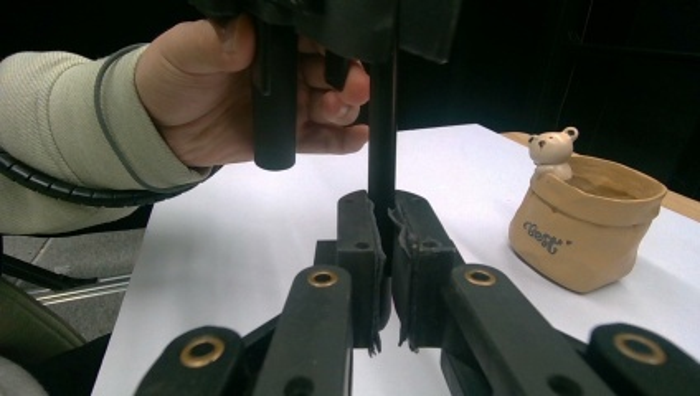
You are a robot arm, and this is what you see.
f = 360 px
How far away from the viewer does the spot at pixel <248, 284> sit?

That's 258 mm.

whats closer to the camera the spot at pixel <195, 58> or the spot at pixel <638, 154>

The spot at pixel <195, 58>, by the look of it.

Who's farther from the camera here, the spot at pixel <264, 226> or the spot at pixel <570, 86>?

The spot at pixel <570, 86> is farther.

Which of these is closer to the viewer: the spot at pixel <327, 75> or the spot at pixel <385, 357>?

Looks like the spot at pixel <327, 75>.

